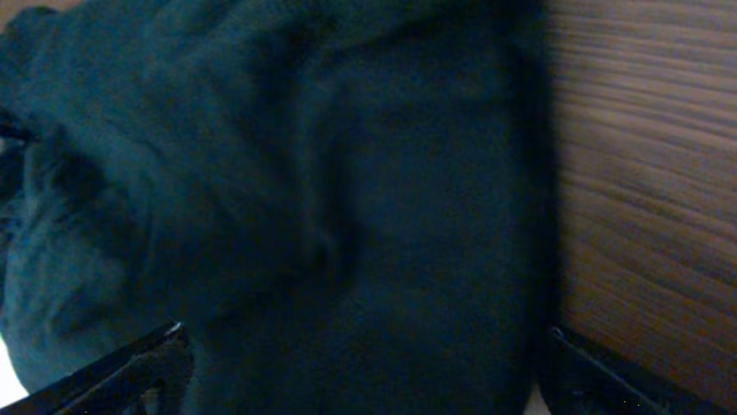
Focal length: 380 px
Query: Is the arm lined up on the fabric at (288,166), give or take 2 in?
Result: Yes.
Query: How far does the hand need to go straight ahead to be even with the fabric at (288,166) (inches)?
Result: 2.9
